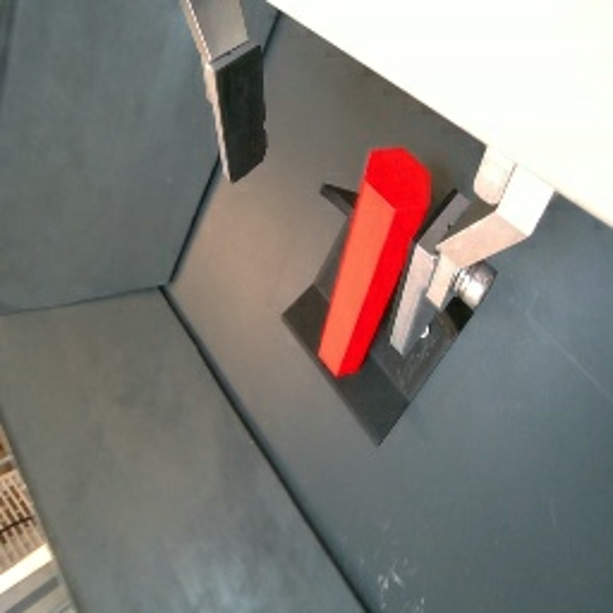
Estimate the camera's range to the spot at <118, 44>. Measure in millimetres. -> 351 millimetres
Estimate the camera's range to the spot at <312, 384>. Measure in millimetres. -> 374 millimetres
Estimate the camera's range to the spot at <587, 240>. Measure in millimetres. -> 252 millimetres
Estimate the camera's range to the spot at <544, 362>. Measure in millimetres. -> 271 millimetres
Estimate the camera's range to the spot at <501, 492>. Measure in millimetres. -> 292 millimetres
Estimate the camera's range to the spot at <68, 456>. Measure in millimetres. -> 401 millimetres
